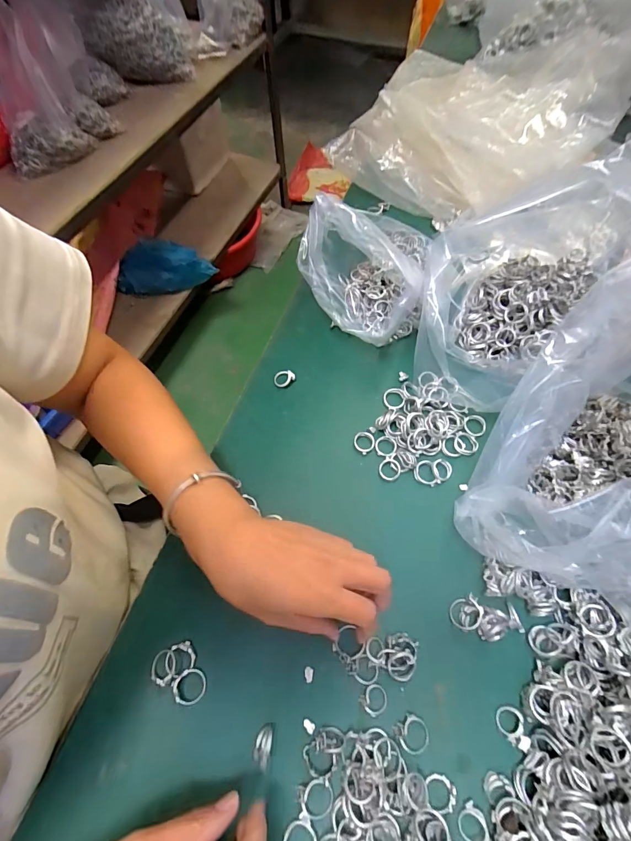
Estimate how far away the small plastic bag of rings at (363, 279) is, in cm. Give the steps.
Opposite edges: (298, 250), (422, 295)
True size ≈ 14.3 cm
Size in pixels = √((422 - 298)² + (295 - 250)²) = 132 px
Focal length ≈ 380 px
Depth = focal length × true size / size in pixels = 380 × 14.3 / 132 = 41.2 cm
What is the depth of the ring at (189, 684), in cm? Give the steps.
Opposite edges: (189, 668), (189, 706)
True size ≈ 2.8 cm
Size in pixels = 706 - 668 = 38 px
Depth = focal length × true size / size in pixels = 380 × 2.8 / 38 = 28.0 cm
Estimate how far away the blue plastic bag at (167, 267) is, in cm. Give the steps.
Opposite edges: (118, 275), (217, 270)
True size ≈ 29.5 cm
Size in pixels = √((217 - 118)² + (275 - 270)²) = 99 px
Depth = focal length × true size / size in pixels = 380 × 29.5 / 99 = 113.2 cm
